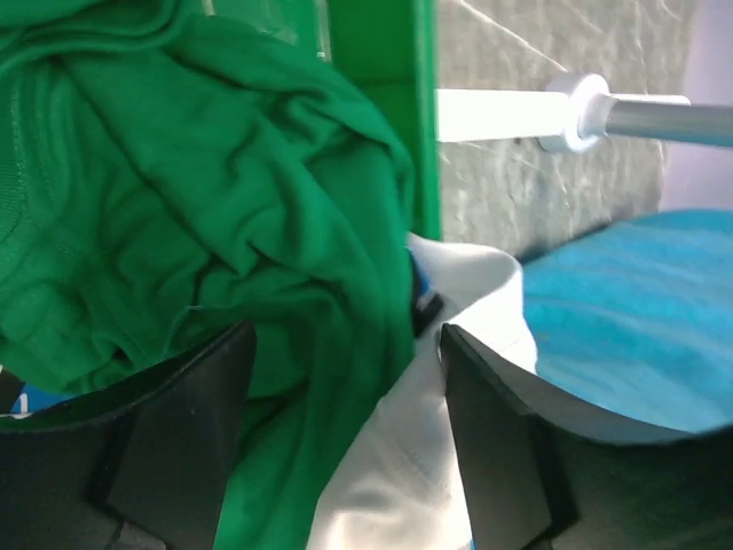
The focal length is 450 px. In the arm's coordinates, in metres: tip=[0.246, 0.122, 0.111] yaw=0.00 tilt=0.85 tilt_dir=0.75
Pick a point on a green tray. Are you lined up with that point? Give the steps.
Green tray: pixel (378, 40)
Spot straight below the gripper: (326, 318)
Offset right in the image: about 0.059 m
Offset up in the image: about 0.099 m
Image right, in the arm's axes = (cos(yaw), sin(yaw)) = (cos(0.00), sin(0.00)) = (1.000, 0.000)
Image up, in the arm's axes = (-sin(yaw), cos(yaw)) = (0.000, 1.000)
Move = offset right * image right + offset up * image up = 0.059 * (1.000, 0.000) + 0.099 * (0.000, 1.000) = (0.059, 0.099) m
Target = tip + move = (0.246, 0.122) + (0.059, 0.099) = (0.305, 0.221) m
Length of the move = sqrt(0.059^2 + 0.099^2) = 0.115 m
Lined up (within 0.02 m)? 0.115 >= 0.02, so no
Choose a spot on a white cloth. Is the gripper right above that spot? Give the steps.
White cloth: pixel (393, 495)
Spot straight below the gripper: (326, 318)
Offset right in the image: about -0.005 m (as if seen from straight overhead; perspective puts the point's pixel right of the landing spot)
Offset up in the image: about -0.043 m
Image right, in the arm's axes = (cos(yaw), sin(yaw)) = (cos(0.00), sin(0.00)) = (1.000, 0.000)
Image up, in the arm's axes = (-sin(yaw), cos(yaw)) = (0.000, 1.000)
Move = offset right * image right + offset up * image up = -0.005 * (1.000, 0.000) + (-0.043) * (0.000, 1.000) = (-0.005, -0.043) m
Target = tip + move = (0.246, 0.122) + (-0.005, -0.043) = (0.241, 0.079) m
Length of the move = sqrt((-0.005)^2 + (-0.043)^2) = 0.043 m
Lined up (within 0.02 m)? 0.043 >= 0.02, so no
